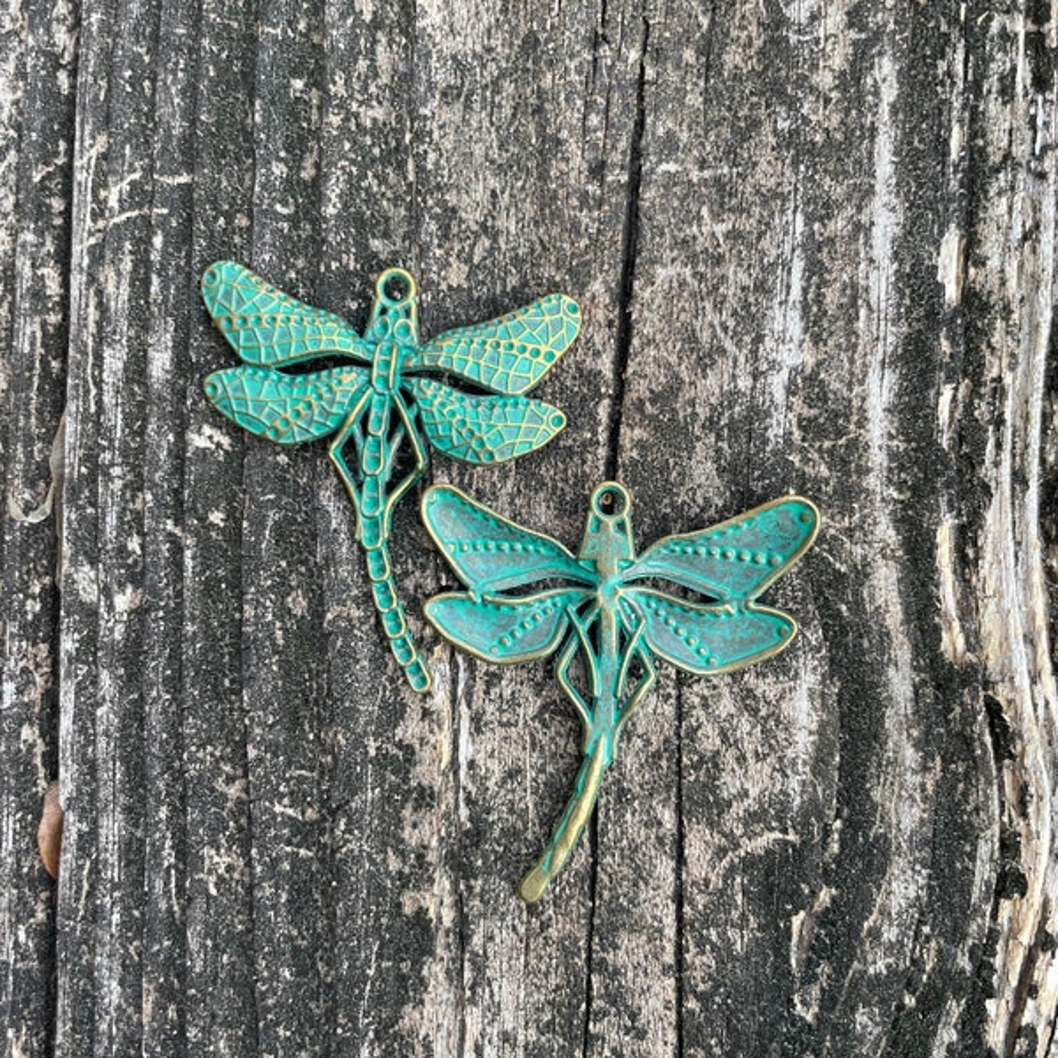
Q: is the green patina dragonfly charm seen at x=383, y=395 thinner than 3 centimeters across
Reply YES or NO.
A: NO
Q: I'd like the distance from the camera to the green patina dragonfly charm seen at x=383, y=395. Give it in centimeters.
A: 17.7
